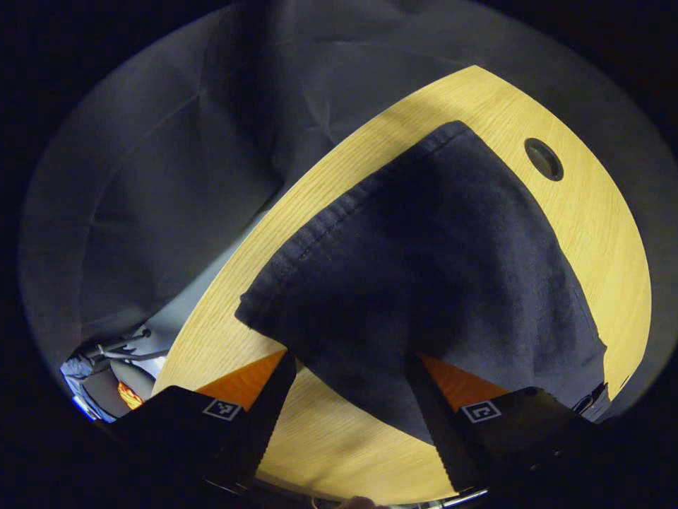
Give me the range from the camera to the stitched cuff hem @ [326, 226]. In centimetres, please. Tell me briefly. From the lens, the stitched cuff hem @ [326, 226] is about 14 centimetres away.
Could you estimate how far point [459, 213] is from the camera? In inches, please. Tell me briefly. Looking through the camera, point [459, 213] is about 6 inches away.
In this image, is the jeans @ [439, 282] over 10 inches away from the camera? No.
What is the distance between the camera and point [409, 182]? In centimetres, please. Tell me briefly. The distance from the camera to point [409, 182] is 14 centimetres.
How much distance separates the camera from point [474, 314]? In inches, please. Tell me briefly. Point [474, 314] is at a depth of 5 inches.
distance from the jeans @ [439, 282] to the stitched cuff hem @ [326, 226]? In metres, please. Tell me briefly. A string stretched from the jeans @ [439, 282] to the stitched cuff hem @ [326, 226] would measure 0.09 metres.
